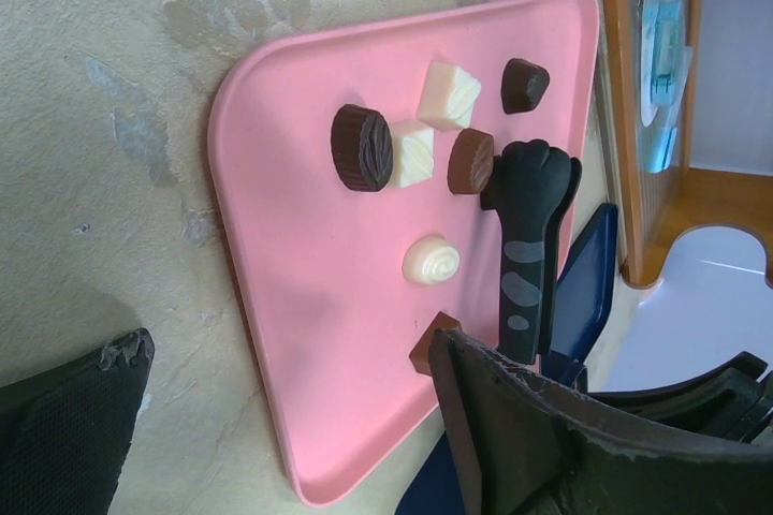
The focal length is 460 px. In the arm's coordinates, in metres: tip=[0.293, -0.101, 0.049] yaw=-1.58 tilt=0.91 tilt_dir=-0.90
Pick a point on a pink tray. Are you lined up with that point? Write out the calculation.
Pink tray: at (322, 236)
Where the gripper would land, going straight down: (242, 311)
Error right in the picture ~ 0.045 m
Error up in the picture ~ 0.019 m
Picture right, in the arm's axes = (cos(yaw), sin(yaw)) = (cos(-1.58), sin(-1.58)) = (-0.009, -1.000)
Picture up, in the arm's axes = (-sin(yaw), cos(yaw)) = (1.000, -0.009)
Move = error right * picture right + error up * picture up = 0.045 * (-0.009, -1.000) + 0.019 * (1.000, -0.009) = (0.019, -0.045) m
Goal = tip + move = (0.293, -0.101) + (0.019, -0.045) = (0.312, -0.146) m
Length of the move = sqrt(0.019**2 + (-0.045)**2) = 0.049 m
Lined up (within 0.02 m)? 0.049 >= 0.02, so no
